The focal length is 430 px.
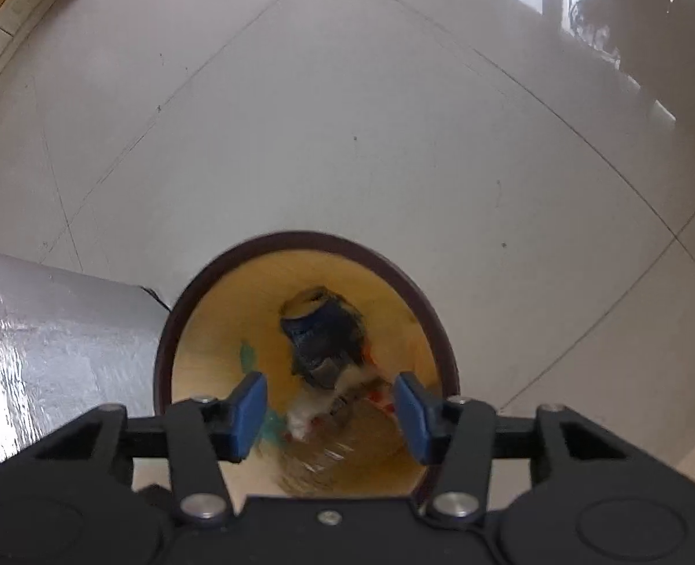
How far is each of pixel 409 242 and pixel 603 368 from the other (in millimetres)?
290

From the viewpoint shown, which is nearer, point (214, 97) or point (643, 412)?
point (643, 412)

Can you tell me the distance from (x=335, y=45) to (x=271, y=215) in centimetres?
30.5

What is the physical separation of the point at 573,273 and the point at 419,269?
0.634 ft

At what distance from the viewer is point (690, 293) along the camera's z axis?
415 millimetres

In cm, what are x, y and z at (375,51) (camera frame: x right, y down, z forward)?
(4.6, -35.9, 60.9)

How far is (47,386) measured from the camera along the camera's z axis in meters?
0.31

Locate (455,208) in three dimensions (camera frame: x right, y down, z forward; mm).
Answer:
(137, -93, 532)

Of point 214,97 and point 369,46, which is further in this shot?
point 214,97

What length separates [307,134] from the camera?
619 millimetres

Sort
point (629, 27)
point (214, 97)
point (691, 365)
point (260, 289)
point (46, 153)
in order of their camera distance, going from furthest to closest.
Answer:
point (46, 153)
point (214, 97)
point (629, 27)
point (691, 365)
point (260, 289)

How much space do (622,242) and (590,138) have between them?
14.5cm

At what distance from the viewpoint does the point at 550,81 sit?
51.4 cm

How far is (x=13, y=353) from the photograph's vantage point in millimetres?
297

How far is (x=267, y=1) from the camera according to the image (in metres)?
0.71

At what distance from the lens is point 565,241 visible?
0.48 meters

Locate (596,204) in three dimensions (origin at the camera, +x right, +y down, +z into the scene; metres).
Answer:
(0.313, -0.097, 0.473)

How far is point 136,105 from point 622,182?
0.89m

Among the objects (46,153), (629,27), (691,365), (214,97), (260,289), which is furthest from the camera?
(46,153)

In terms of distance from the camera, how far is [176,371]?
333 millimetres

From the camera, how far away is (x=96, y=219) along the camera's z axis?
0.75m

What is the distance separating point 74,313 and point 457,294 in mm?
452

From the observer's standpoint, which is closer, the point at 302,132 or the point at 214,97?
the point at 302,132
